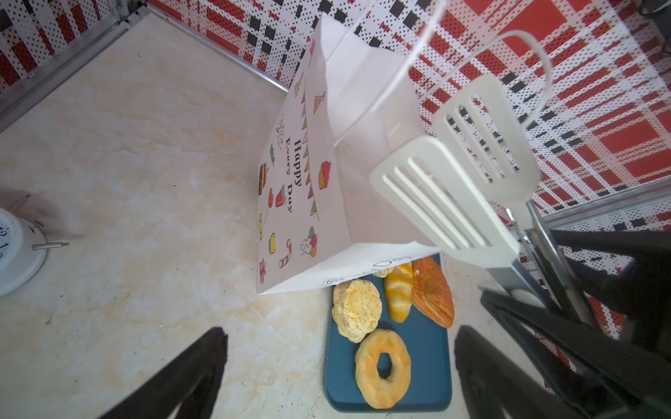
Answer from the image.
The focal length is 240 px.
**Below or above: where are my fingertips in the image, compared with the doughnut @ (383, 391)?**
The fingertips appear above the doughnut @ (383, 391) in the image.

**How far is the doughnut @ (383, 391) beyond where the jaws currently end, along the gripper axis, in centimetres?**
Around 14.4 cm forward.

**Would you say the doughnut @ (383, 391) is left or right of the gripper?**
Should be right.

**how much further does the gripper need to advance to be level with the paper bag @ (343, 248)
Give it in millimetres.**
That'd be 69 mm.

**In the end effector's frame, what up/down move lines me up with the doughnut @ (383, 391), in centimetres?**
Move the gripper 31.6 cm down.

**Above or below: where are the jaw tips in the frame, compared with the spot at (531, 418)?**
The jaw tips appear above the spot at (531, 418) in the frame.

